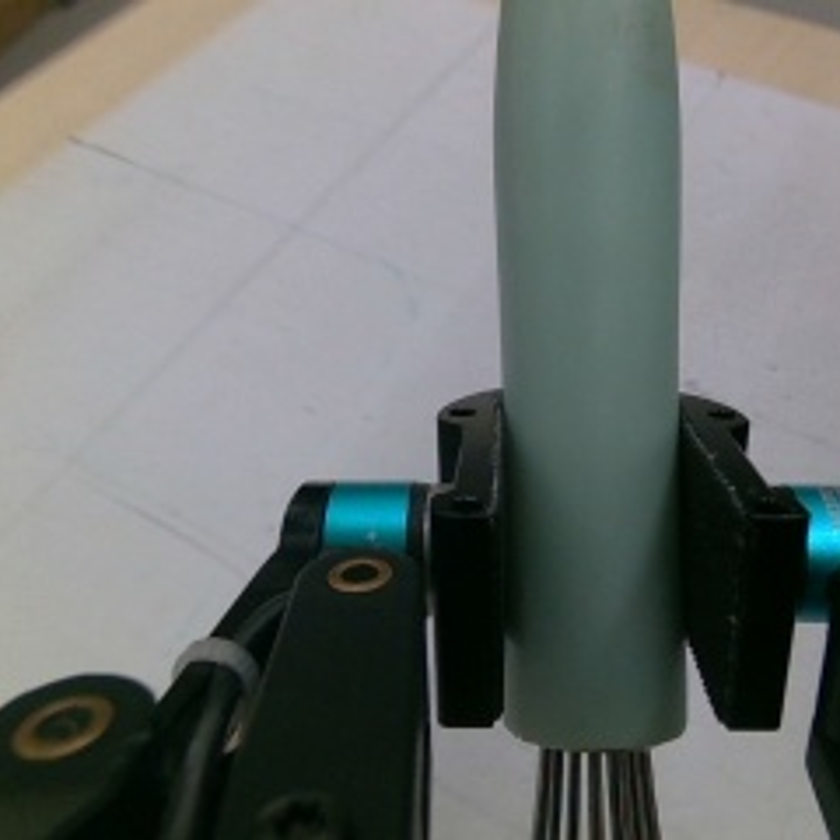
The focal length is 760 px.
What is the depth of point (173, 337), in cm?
29.0
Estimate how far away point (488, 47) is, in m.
0.402
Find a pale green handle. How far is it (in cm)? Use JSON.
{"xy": [586, 75], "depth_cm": 8.3}
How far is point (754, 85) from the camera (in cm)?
38.5
